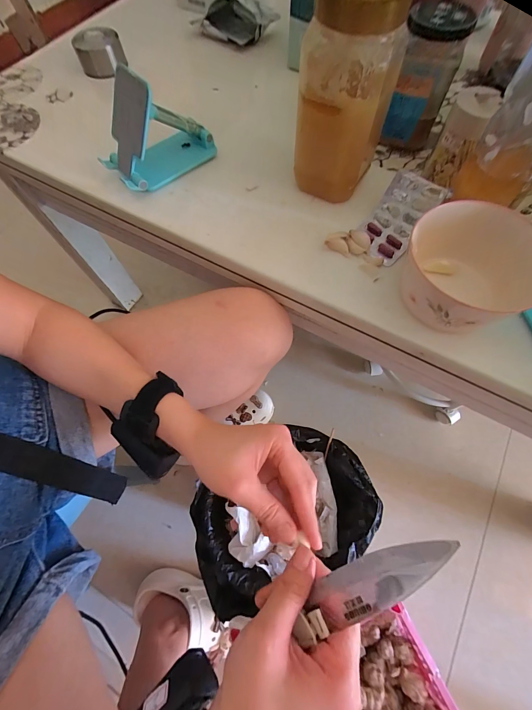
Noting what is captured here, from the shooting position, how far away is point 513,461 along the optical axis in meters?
0.671

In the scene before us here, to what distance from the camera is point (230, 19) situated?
1.576 feet

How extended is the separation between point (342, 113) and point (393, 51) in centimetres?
5.3

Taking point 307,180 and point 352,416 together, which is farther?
point 352,416

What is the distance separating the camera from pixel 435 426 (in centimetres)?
69.9

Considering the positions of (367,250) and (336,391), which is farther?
(336,391)

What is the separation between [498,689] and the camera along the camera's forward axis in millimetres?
522

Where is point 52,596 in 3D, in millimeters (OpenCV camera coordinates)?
(-218, 248, 297)

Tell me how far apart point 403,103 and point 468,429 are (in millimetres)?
670

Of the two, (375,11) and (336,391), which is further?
(336,391)

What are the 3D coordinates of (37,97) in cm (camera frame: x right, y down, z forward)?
(-33.9, -38.0, 44.7)

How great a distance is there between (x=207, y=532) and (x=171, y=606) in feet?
0.749

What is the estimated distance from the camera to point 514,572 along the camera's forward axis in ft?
1.925

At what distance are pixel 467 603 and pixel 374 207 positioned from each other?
0.749 m

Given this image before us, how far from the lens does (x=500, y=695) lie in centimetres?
51.9

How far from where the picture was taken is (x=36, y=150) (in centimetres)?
40.4

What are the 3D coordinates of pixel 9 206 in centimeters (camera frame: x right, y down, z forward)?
(-106.1, -61.2, 124.2)

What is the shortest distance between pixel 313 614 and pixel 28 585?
301mm

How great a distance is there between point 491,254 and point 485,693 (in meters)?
0.783

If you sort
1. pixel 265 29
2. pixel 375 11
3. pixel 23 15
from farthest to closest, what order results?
pixel 23 15 → pixel 265 29 → pixel 375 11

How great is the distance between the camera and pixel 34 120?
0.424 meters

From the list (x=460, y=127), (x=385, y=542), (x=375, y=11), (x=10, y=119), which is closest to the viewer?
(x=375, y=11)

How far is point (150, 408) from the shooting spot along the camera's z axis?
25.1cm
